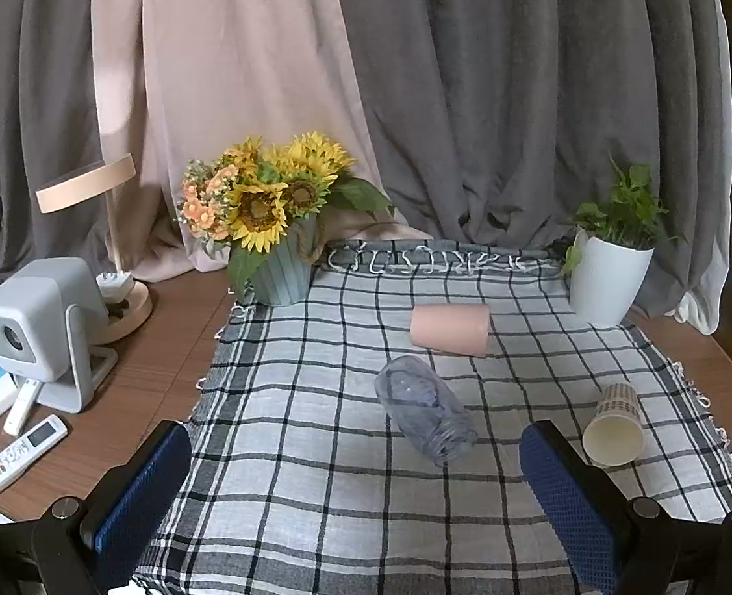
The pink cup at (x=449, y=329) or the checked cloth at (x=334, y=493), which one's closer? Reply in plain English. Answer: Looks like the checked cloth.
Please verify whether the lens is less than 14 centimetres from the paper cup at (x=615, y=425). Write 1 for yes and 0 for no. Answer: 0
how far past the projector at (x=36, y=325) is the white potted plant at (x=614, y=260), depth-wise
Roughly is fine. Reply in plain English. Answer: My estimate is 16 centimetres.
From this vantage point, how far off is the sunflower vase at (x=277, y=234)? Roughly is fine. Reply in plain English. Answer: The depth is 51 centimetres.
